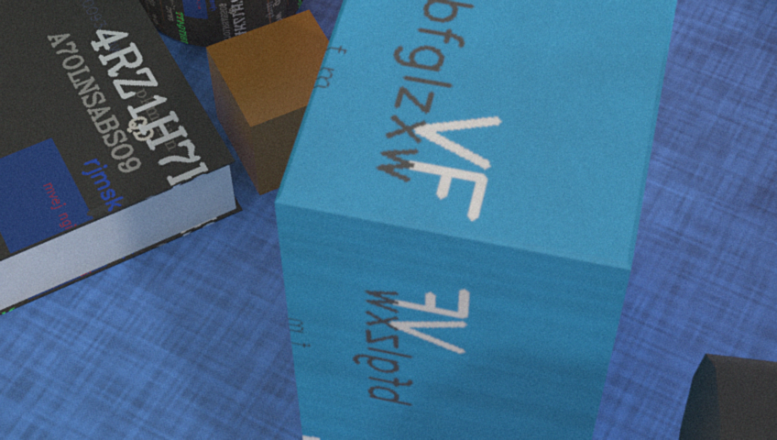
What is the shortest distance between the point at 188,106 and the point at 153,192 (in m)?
0.041

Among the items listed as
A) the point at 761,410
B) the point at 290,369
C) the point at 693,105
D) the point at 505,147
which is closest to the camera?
the point at 505,147

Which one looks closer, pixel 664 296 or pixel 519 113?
pixel 519 113

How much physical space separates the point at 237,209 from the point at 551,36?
1.098ft

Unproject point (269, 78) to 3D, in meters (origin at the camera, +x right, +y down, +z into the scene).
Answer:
(-0.044, -0.053, 0.558)

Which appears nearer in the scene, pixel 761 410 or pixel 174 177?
pixel 761 410

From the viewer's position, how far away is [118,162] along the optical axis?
21.67 inches

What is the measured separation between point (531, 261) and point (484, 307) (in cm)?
1.7

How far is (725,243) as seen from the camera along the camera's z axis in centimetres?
56.7

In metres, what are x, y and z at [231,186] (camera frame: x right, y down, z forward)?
(-0.059, -0.013, 0.564)

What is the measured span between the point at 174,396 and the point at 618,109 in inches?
12.55

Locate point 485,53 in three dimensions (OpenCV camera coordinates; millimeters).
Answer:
(16, -28, 251)

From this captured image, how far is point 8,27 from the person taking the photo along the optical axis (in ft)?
1.931

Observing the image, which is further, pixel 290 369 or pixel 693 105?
pixel 693 105

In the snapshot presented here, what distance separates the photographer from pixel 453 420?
0.923 ft

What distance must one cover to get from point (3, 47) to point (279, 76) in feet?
0.368

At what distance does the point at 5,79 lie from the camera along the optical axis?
1.881ft

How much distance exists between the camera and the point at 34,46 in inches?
22.94

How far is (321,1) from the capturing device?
0.638 meters

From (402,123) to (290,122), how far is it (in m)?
0.314

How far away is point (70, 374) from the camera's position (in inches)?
21.13

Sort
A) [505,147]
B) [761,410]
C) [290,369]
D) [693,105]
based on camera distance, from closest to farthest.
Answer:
[505,147]
[761,410]
[290,369]
[693,105]

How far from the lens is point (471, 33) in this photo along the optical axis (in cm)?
25.4
